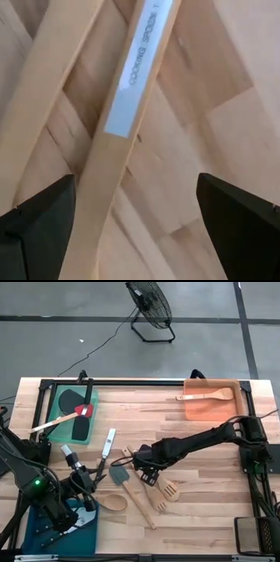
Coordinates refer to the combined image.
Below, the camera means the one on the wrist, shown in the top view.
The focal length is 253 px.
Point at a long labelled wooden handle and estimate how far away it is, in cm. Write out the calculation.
Position in the image: (123, 117)
Edges: (96, 132), (132, 144)
Size in pixels = sqrt((132 - 96)^2 + (144 - 132)^2) = 38 px
Real size ≈ 1.9 cm
Distance = focal length * real size / size in pixels = 253 * 1.9 / 38 = 12.7 cm
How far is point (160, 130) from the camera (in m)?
0.134
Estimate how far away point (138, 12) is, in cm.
12.2
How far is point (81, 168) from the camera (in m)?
0.136
